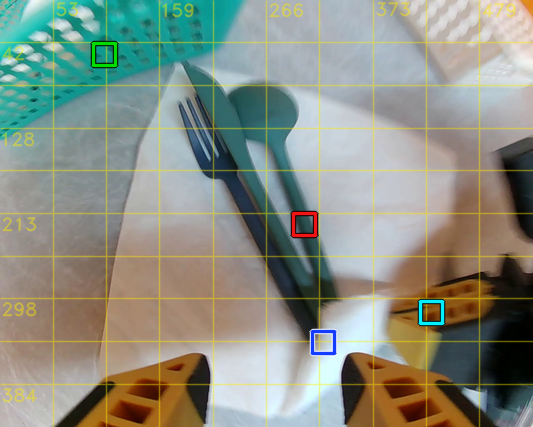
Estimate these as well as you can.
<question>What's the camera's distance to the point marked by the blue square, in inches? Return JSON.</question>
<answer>{"result_in": 5.4}</answer>
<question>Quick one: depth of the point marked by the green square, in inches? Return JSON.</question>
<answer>{"result_in": 3.9}</answer>
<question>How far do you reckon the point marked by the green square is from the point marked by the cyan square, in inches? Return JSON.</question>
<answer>{"result_in": 8.5}</answer>
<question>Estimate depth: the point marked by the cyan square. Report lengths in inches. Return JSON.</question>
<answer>{"result_in": 4.9}</answer>
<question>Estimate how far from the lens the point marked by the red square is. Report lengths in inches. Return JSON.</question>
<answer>{"result_in": 5.7}</answer>
